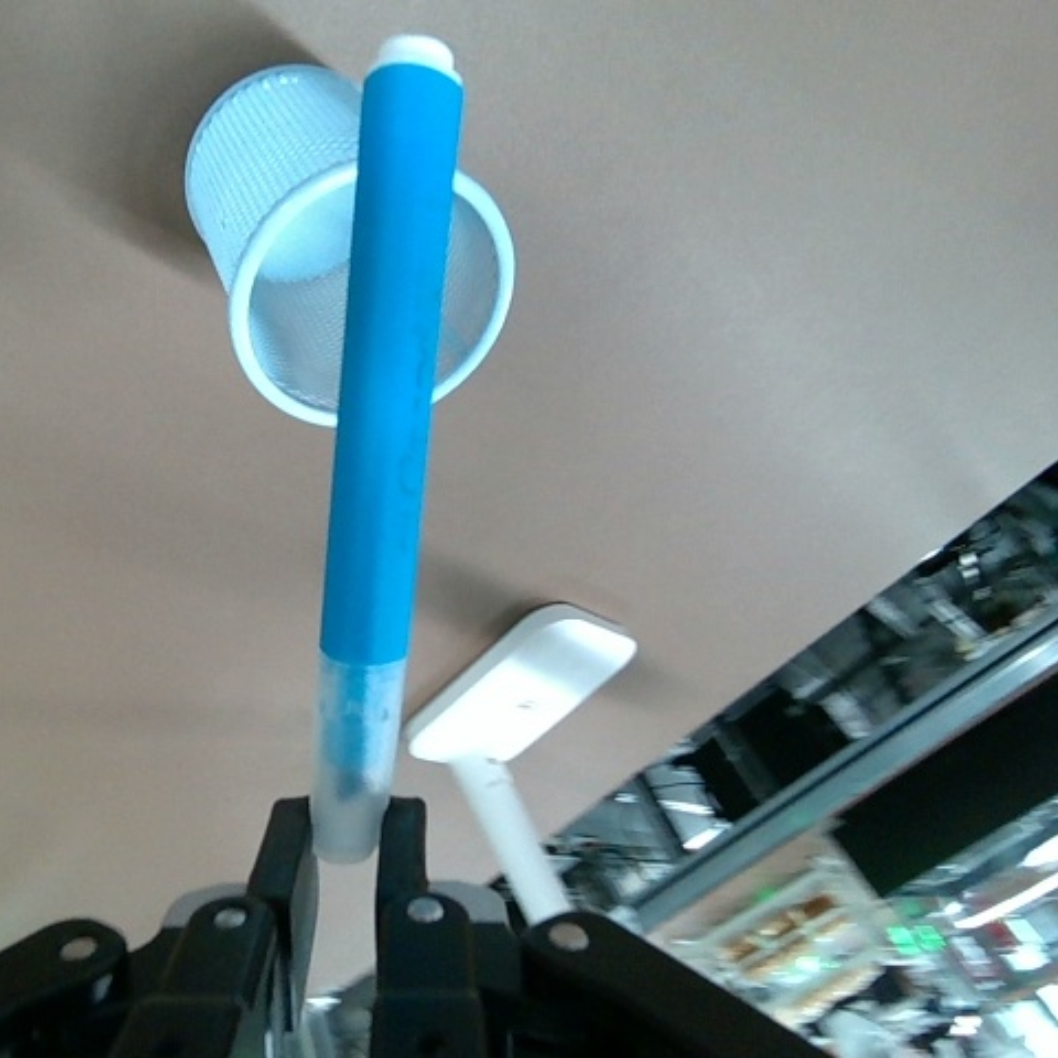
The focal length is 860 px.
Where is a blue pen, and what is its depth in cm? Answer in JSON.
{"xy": [411, 111], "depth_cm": 11.6}
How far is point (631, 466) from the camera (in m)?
0.511
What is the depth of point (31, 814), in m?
0.549
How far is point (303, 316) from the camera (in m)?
0.326
